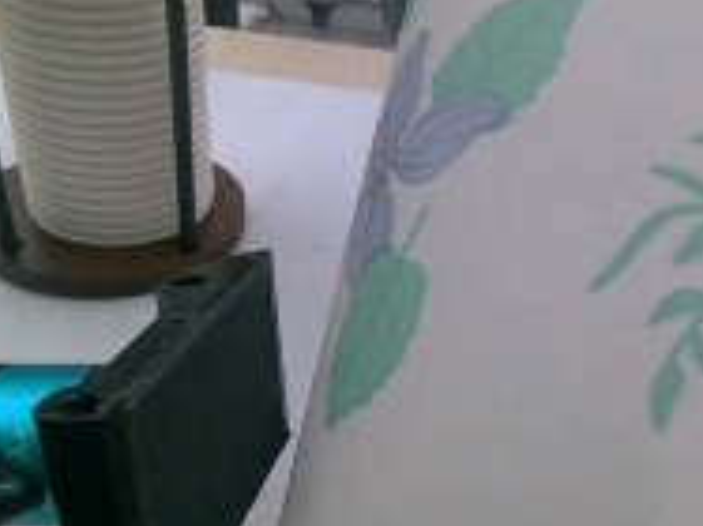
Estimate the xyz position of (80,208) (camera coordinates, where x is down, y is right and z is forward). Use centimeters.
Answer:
(-2.0, -10.0, 33.6)

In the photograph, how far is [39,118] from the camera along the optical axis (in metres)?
0.318

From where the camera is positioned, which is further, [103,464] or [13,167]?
[13,167]

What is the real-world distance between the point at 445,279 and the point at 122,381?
0.039 m

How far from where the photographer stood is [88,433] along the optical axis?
0.254 ft

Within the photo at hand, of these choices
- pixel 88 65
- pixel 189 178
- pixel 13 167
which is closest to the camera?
pixel 88 65

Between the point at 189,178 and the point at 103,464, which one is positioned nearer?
the point at 103,464

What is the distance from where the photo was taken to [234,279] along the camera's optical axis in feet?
0.351

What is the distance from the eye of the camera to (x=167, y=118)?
323mm

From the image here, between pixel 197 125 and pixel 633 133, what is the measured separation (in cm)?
29.3

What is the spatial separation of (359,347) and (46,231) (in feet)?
1.012

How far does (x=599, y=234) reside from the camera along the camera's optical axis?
55 millimetres

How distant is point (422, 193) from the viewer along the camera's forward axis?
0.064m

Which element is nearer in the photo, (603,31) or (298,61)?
(603,31)

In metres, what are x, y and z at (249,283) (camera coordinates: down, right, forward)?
(0.003, -0.012, 0.108)

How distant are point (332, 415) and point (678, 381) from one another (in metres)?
0.028

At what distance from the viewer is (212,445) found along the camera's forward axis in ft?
0.312

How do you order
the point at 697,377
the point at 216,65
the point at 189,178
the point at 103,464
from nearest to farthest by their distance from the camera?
1. the point at 697,377
2. the point at 103,464
3. the point at 189,178
4. the point at 216,65

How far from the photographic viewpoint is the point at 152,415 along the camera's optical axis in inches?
3.26

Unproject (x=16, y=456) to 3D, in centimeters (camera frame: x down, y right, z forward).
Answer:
(1.9, -3.1, 8.4)

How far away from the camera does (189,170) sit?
13.07 inches
